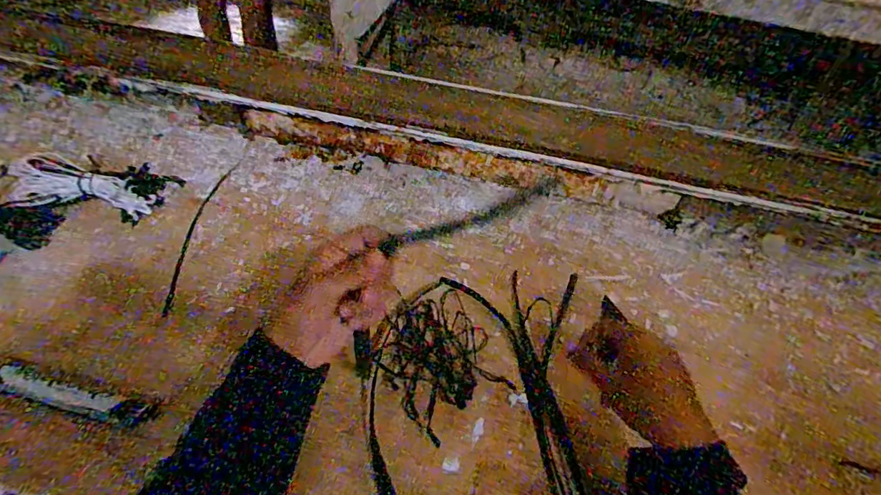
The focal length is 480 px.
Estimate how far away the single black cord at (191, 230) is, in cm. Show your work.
Edges: (234, 164), (162, 317)
Physical size ≈ 18.7 cm
Apparent size = √((234 - 162)² + (317 - 164)²) = 169 px
Depth = focal length · physical size / apparent size = 480 · 18.7 / 169 = 53.1 cm
